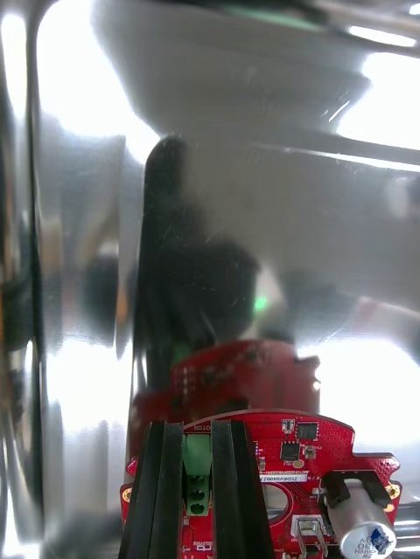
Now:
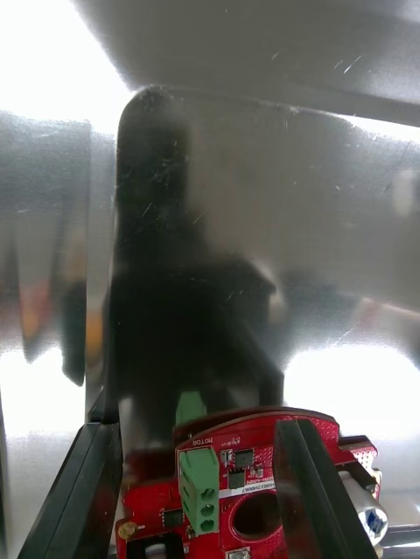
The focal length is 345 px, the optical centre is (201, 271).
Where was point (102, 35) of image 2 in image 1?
[134, 96]
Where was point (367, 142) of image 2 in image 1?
[349, 175]
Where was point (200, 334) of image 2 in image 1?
[210, 332]
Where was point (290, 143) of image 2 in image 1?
[285, 177]
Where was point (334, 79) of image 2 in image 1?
[321, 126]
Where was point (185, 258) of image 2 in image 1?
[198, 270]
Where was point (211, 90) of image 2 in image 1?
[220, 136]
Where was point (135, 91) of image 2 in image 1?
[159, 138]
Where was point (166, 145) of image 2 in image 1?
[184, 180]
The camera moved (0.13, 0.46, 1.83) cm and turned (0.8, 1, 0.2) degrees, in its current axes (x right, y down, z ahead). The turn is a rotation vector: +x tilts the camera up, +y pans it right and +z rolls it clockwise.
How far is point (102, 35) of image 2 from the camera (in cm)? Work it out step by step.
Match in image 1: (134, 96)
Lens distortion: small
Without the rotation = (134, 96) rotated by (-0.8, -1, -0.2) degrees = (128, 102)
Disparity in y = 102 − 35 = 67 px
Pixels from centre = 102 − 271 = -169 px
Depth = (focal length × move down − pixels from centre × move ahead) / disparity = (345 × 0.46 − (-169) × 1.83) / 67 = (158.7 − (-309.27)) / 67 = 467.97 / 67 = 7.0 cm
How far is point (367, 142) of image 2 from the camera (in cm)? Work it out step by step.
Match in image 1: (349, 175)
Lens distortion: small
Without the rotation = (349, 175) rotated by (-0.8, -1, -0.2) degrees = (341, 180)
Disparity in y = 180 − 142 = 38 px
Pixels from centre = 180 − 271 = -91 px
Depth = (focal length × move down − pixels from centre × move ahead) / disparity = (345 × 0.46 − (-91) × 1.83) / 38 = (158.7 − (-166.53)) / 38 = 325.23 / 38 = 8.6 cm
